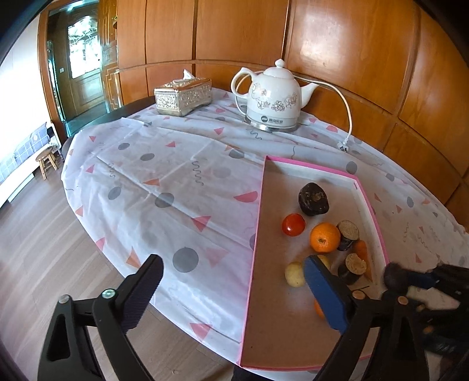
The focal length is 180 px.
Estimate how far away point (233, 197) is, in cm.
26.7
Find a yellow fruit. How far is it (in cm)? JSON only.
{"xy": [293, 271], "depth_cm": 17.1}
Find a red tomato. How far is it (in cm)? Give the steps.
Position in the image: (293, 224)
Opposite edges: (293, 213), (293, 236)
Size in pixels = 236 - 213 = 23 px
Real size ≈ 2.8 cm
Depth = focal length · real size / size in pixels = 180 · 2.8 / 23 = 21.9 cm
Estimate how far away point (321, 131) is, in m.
0.472
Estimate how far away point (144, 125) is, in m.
0.437
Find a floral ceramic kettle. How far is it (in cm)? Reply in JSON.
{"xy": [275, 98], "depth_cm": 37.4}
